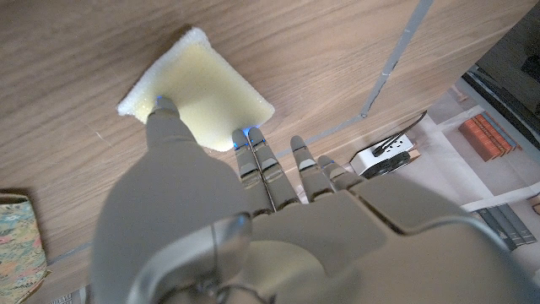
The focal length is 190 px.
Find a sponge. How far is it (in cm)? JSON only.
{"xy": [191, 77], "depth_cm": 12.3}
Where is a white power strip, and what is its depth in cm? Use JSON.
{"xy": [364, 160], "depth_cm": 49.6}
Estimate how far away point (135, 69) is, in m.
0.118
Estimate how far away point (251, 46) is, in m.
0.136
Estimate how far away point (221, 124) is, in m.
0.165
